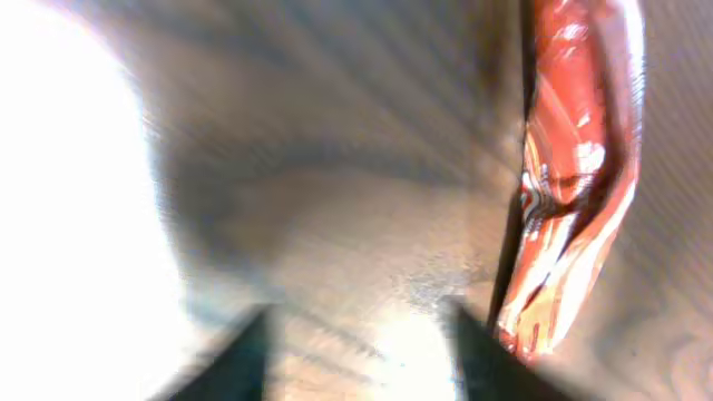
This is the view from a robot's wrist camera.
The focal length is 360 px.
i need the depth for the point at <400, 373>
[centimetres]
16.0 centimetres.

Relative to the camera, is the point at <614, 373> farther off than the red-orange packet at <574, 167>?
Yes.

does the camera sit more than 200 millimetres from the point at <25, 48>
No.

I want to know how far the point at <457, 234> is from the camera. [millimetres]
146 millimetres.

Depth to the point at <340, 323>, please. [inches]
5.5 inches.

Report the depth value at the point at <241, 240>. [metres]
0.114 metres.

